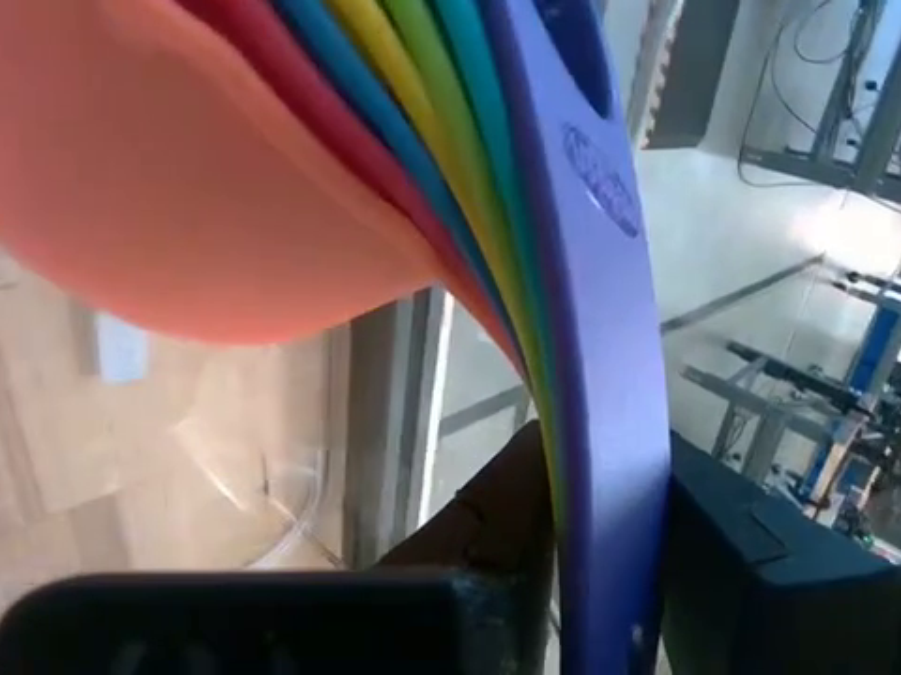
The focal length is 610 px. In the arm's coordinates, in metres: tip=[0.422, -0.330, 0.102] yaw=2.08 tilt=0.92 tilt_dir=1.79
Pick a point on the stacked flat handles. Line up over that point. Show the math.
Stacked flat handles: pixel (590, 467)
Going straight down, the gripper lands at: (278, 271)
Gap right in the image ≈ -0.028 m, after correcting for the viewing angle (in raw pixels, the point is right of the landing spot)
Gap up in the image ≈ 0.027 m, after correcting for the viewing angle (in raw pixels, the point is below the landing spot)
Image right, in the arm's axes = (cos(yaw), sin(yaw)) = (cos(2.08), sin(2.08)) = (-0.487, 0.873)
Image up, in the arm's axes = (-sin(yaw), cos(yaw)) = (-0.873, -0.487)
Move = gap right * image right + gap up * image up = -0.028 * (-0.487, 0.873) + 0.027 * (-0.873, -0.487) = (-0.010, -0.038) m
New position = tip + move = (0.422, -0.330) + (-0.010, -0.038) = (0.412, -0.368) m
Distance to move = sqrt((-0.010)^2 + (-0.038)^2) = 0.039 m
Lined up before the move (within 0.02 m)? 0.039 >= 0.02, so no
